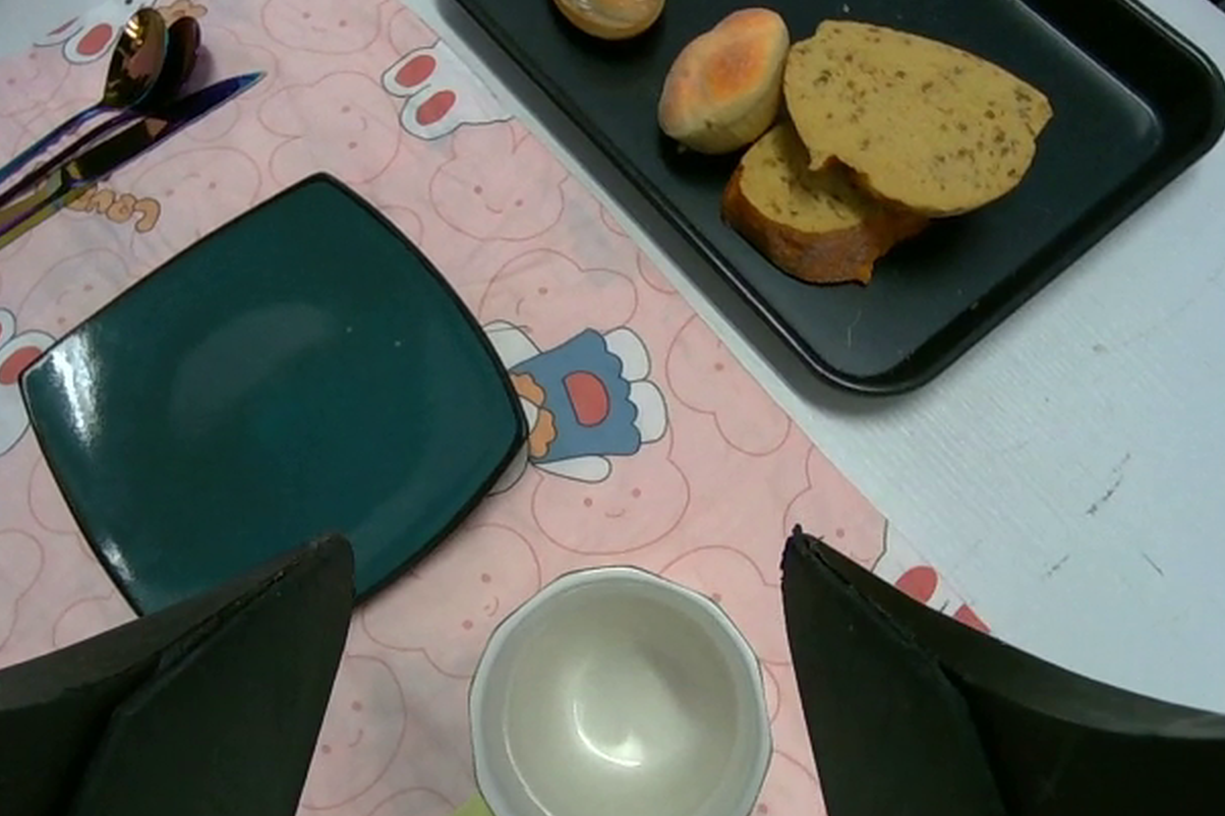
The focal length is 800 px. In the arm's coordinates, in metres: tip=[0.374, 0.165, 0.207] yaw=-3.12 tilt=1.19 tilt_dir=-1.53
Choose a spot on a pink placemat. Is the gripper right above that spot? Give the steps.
Pink placemat: pixel (696, 481)
Spot straight below the gripper: (593, 617)
Gap right in the picture ≈ 0.039 m
Gap up in the picture ≈ 0.068 m
Picture right, in the arm's axes = (cos(yaw), sin(yaw)) = (cos(-3.12), sin(-3.12)) = (-1.000, -0.022)
Picture up, in the arm's axes = (-sin(yaw), cos(yaw)) = (0.022, -1.000)
Move = gap right × picture right + gap up × picture up = 0.039 × (-1.000, -0.022) + 0.068 × (0.022, -1.000) = (-0.038, -0.069) m
Target = tip + move = (0.374, 0.165) + (-0.038, -0.069) = (0.336, 0.096) m
Length of the move = √((-0.038)² + (-0.069)²) = 0.079 m
Lined up (within 0.02 m)? 0.079 ≥ 0.02, so no
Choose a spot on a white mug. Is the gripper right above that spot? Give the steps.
White mug: pixel (615, 694)
Spot straight below the gripper: (593, 617)
Gap right in the picture ≈ 0.005 m
Gap up in the picture ≈ -0.021 m
Picture right, in the arm's axes = (cos(yaw), sin(yaw)) = (cos(-3.12), sin(-3.12)) = (-1.000, -0.022)
Picture up, in the arm's axes = (-sin(yaw), cos(yaw)) = (0.022, -1.000)
Move = gap right × picture right + gap up × picture up = 0.005 × (-1.000, -0.022) + (-0.021) × (0.022, -1.000) = (-0.005, 0.021) m
Target = tip + move = (0.374, 0.165) + (-0.005, 0.021) = (0.369, 0.186) m
Length of the move = √((-0.005)² + 0.021²) = 0.022 m
Lined up (within 0.02 m)? 0.022 ≥ 0.02, so no
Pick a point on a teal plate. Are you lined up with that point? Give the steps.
Teal plate: pixel (296, 385)
Spot straight below the gripper: (593, 617)
Gap right in the picture ≈ -0.137 m
Gap up in the picture ≈ 0.108 m
Picture right, in the arm's axes = (cos(yaw), sin(yaw)) = (cos(-3.12), sin(-3.12)) = (-1.000, -0.022)
Picture up, in the arm's axes = (-sin(yaw), cos(yaw)) = (0.022, -1.000)
Move = gap right × picture right + gap up × picture up = -0.137 × (-1.000, -0.022) + 0.108 × (0.022, -1.000) = (0.139, -0.105) m
Target = tip + move = (0.374, 0.165) + (0.139, -0.105) = (0.513, 0.060) m
Length of the move = √(0.139² + (-0.105)²) = 0.174 m
Lined up (within 0.02 m)? 0.174 ≥ 0.02, so no
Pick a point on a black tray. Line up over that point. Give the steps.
Black tray: pixel (1140, 100)
Spot straight below the gripper: (593, 617)
Gap right in the picture ≈ 0.254 m
Gap up in the picture ≈ 0.252 m
Picture right, in the arm's axes = (cos(yaw), sin(yaw)) = (cos(-3.12), sin(-3.12)) = (-1.000, -0.022)
Picture up, in the arm's axes = (-sin(yaw), cos(yaw)) = (0.022, -1.000)
Move = gap right × picture right + gap up × picture up = 0.254 × (-1.000, -0.022) + 0.252 × (0.022, -1.000) = (-0.248, -0.258) m
Target = tip + move = (0.374, 0.165) + (-0.248, -0.258) = (0.126, -0.093) m
Length of the move = √((-0.248)² + (-0.258)²) = 0.358 m
Already lined up (within 0.02 m)? 0.358 ≥ 0.02, so no
